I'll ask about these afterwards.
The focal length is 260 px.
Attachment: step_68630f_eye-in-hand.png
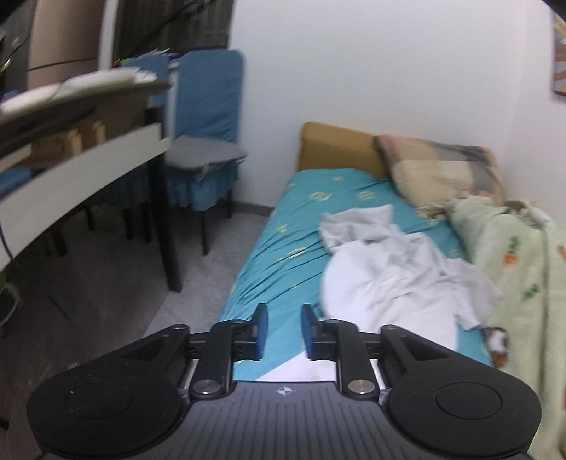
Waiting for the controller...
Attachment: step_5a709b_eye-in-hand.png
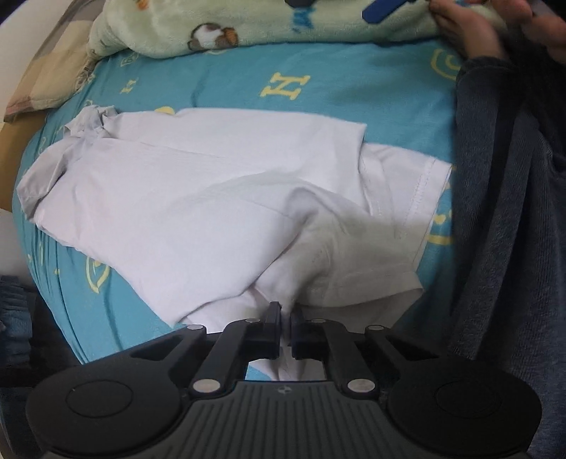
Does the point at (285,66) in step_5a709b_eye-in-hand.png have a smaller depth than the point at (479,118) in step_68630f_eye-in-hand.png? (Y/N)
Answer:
Y
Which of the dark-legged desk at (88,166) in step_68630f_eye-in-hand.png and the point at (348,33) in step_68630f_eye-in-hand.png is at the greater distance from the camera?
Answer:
The point at (348,33) in step_68630f_eye-in-hand.png
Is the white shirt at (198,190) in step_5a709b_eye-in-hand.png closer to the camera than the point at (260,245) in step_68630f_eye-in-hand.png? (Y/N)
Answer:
Y
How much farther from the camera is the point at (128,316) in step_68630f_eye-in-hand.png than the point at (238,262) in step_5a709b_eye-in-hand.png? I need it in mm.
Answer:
668 mm
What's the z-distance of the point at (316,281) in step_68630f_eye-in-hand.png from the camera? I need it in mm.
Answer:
About 523 mm
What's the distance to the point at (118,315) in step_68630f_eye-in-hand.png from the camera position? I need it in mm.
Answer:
About 817 mm
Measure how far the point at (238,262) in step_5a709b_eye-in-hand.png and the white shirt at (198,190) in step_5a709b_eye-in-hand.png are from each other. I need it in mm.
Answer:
About 81 mm
